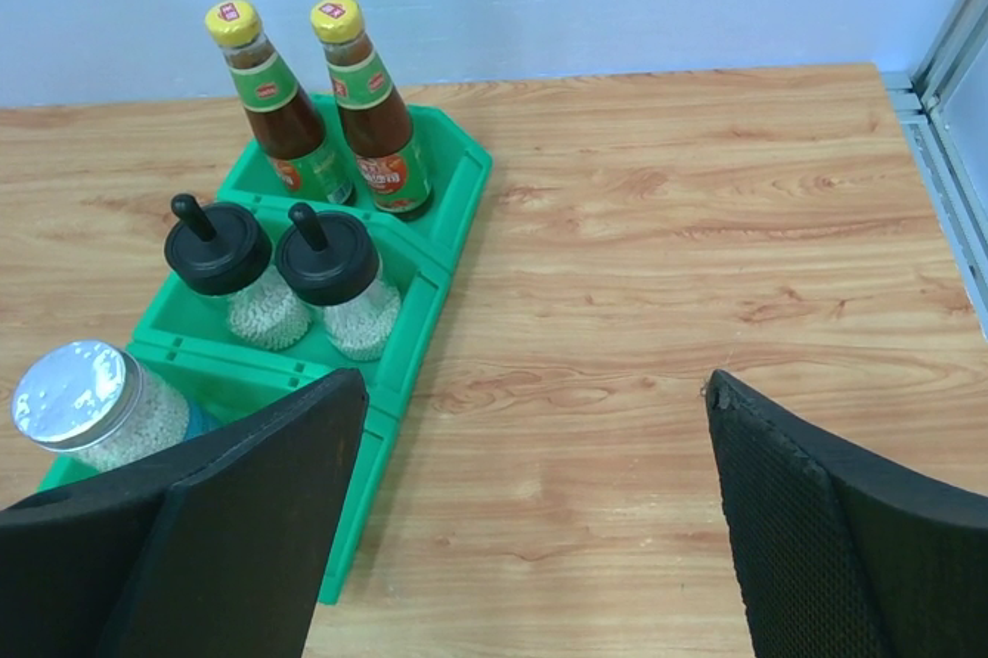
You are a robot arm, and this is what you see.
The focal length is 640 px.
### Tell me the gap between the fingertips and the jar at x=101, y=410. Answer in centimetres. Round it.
About 28 cm.

